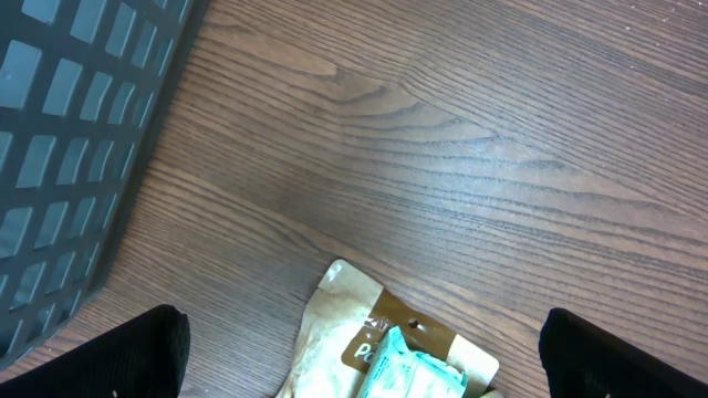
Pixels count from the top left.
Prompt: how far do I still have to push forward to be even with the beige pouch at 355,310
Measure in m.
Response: 0.133 m

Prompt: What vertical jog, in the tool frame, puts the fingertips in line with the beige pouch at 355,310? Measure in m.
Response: down by 0.119 m

